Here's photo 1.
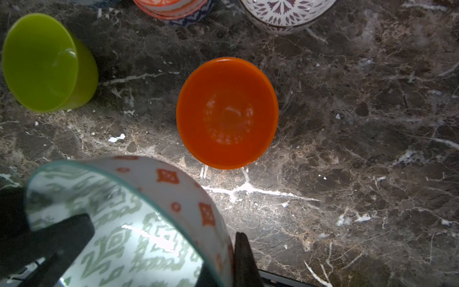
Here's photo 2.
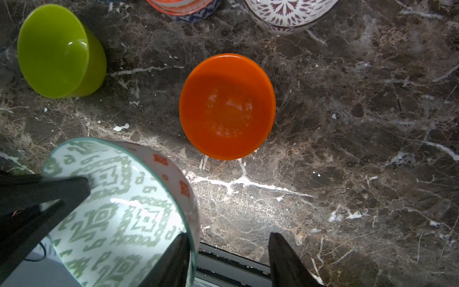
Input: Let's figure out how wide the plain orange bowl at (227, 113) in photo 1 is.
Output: approximately 0.111 m
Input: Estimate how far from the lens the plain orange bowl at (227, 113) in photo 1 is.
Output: approximately 0.213 m
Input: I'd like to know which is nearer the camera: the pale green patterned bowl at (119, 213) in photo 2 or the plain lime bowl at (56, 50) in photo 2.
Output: the pale green patterned bowl
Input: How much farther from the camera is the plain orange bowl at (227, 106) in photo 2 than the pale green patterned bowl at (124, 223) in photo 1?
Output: 0.109 m
